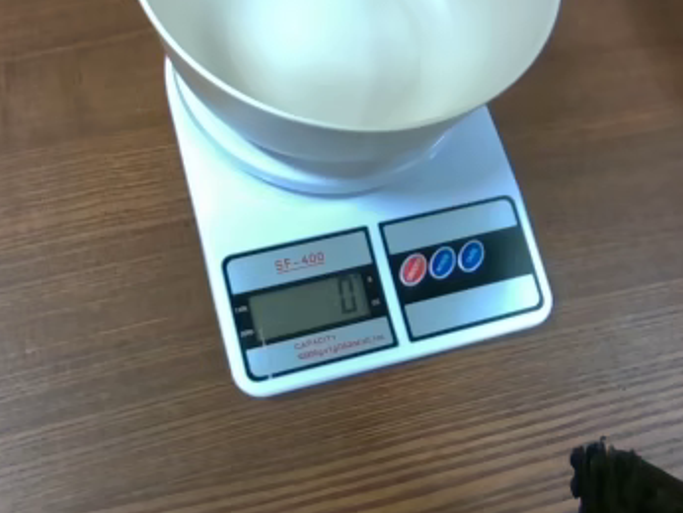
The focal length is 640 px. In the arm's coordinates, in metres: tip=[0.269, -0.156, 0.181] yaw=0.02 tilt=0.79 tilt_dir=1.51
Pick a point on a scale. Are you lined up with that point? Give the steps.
Scale: pixel (376, 269)
Going straight down, the gripper lands at: (253, 474)
Error right in the image ≈ 0.052 m
Error up in the image ≈ 0.088 m
Image right, in the arm's axes = (cos(yaw), sin(yaw)) = (cos(0.02), sin(0.02)) = (1.000, 0.020)
Image up, in the arm's axes = (-sin(yaw), cos(yaw)) = (-0.020, 1.000)
Move = error right × image right + error up × image up = 0.052 × (1.000, 0.020) + 0.088 × (-0.020, 1.000) = (0.050, 0.089) m
New position = tip + move = (0.269, -0.156) + (0.050, 0.089) = (0.319, -0.067) m
Distance to move = √(0.050² + 0.089²) = 0.102 m
Lined up (within 0.02 m)? 0.102 ≥ 0.02, so no
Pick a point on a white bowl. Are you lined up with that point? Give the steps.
White bowl: pixel (354, 10)
Going straight down, the gripper lands at: (253, 474)
Error right in the image ≈ 0.039 m
Error up in the image ≈ 0.208 m
Image right, in the arm's axes = (cos(yaw), sin(yaw)) = (cos(0.02), sin(0.02)) = (1.000, 0.020)
Image up, in the arm's axes = (-sin(yaw), cos(yaw)) = (-0.020, 1.000)
Move = error right × image right + error up × image up = 0.039 × (1.000, 0.020) + 0.208 × (-0.020, 1.000) = (0.035, 0.209) m
New position = tip + move = (0.269, -0.156) + (0.035, 0.209) = (0.304, 0.053) m
Distance to move = √(0.035² + 0.209²) = 0.212 m
Lined up (within 0.02 m)? 0.212 ≥ 0.02, so no
